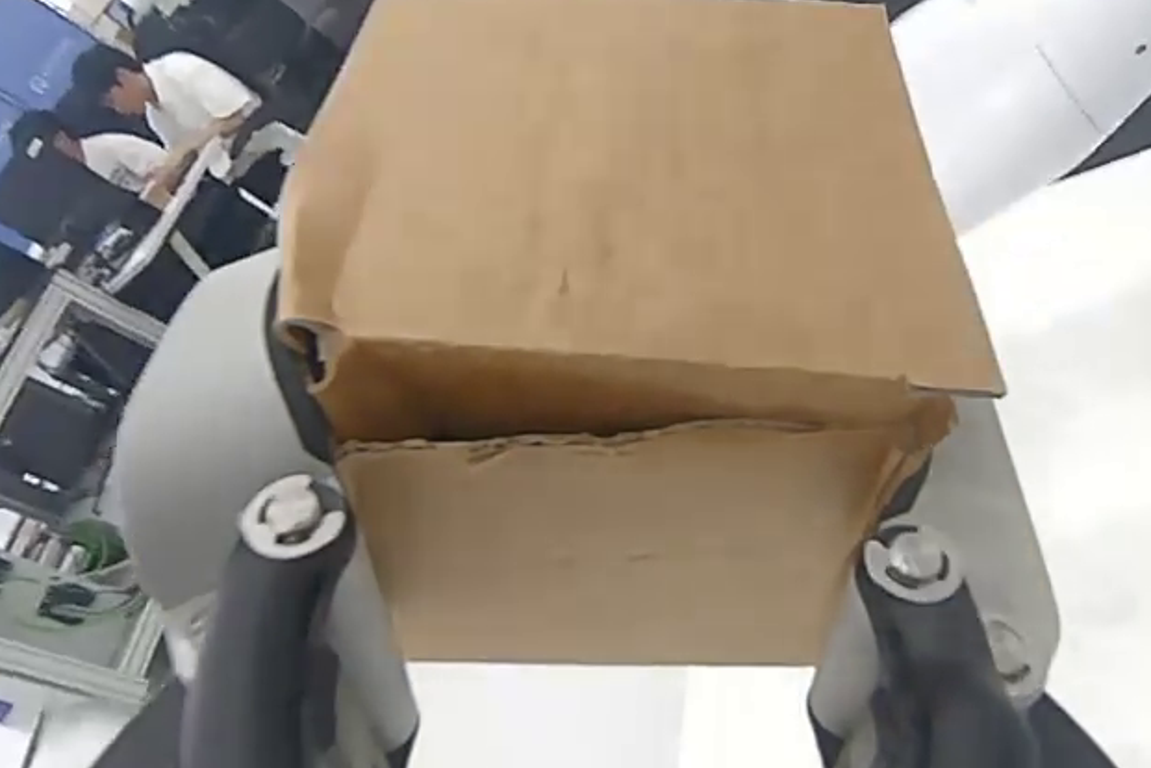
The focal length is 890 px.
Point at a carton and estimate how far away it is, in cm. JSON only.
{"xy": [621, 186], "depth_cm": 11.6}
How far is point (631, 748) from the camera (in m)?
1.565
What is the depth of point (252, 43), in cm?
437.9
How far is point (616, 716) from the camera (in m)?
1.620
